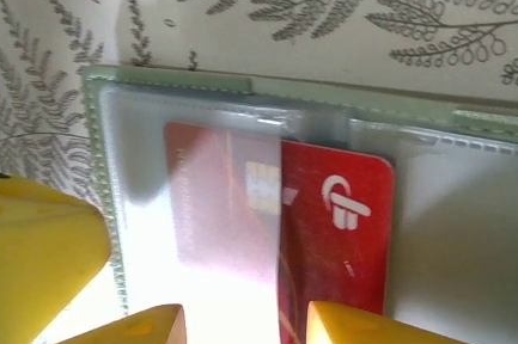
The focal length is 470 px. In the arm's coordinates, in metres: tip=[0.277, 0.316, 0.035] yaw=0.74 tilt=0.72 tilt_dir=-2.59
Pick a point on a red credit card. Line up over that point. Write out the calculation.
Red credit card: at (337, 190)
Going straight down, the gripper lands at: (297, 285)
Gap right in the image ≈ 0.009 m
Gap up in the image ≈ 0.026 m
Image right, in the arm's axes = (cos(yaw), sin(yaw)) = (cos(0.74), sin(0.74)) = (0.738, 0.674)
Image up, in the arm's axes = (-sin(yaw), cos(yaw)) = (-0.674, 0.738)
Move = gap right * image right + gap up * image up = 0.009 * (0.738, 0.674) + 0.026 * (-0.674, 0.738) = (-0.011, 0.025) m
Target = tip + move = (0.277, 0.316) + (-0.011, 0.025) = (0.266, 0.341) m
Length of the move = sqrt((-0.011)^2 + 0.025^2) = 0.027 m
Lined up before the move (within 0.02 m)? 0.027 >= 0.02, so no
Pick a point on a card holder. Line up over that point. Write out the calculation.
Card holder: at (505, 252)
Going straight down, the gripper lands at: (297, 285)
Gap right in the image ≈ 0.039 m
Gap up in the image ≈ 0.021 m
Image right, in the arm's axes = (cos(yaw), sin(yaw)) = (cos(0.74), sin(0.74)) = (0.738, 0.674)
Image up, in the arm's axes = (-sin(yaw), cos(yaw)) = (-0.674, 0.738)
Move = gap right * image right + gap up * image up = 0.039 * (0.738, 0.674) + 0.021 * (-0.674, 0.738) = (0.015, 0.042) m
Target = tip + move = (0.277, 0.316) + (0.015, 0.042) = (0.292, 0.358) m
Length of the move = sqrt(0.015^2 + 0.042^2) = 0.045 m
Lined up before the move (within 0.02 m)? 0.045 >= 0.02, so no
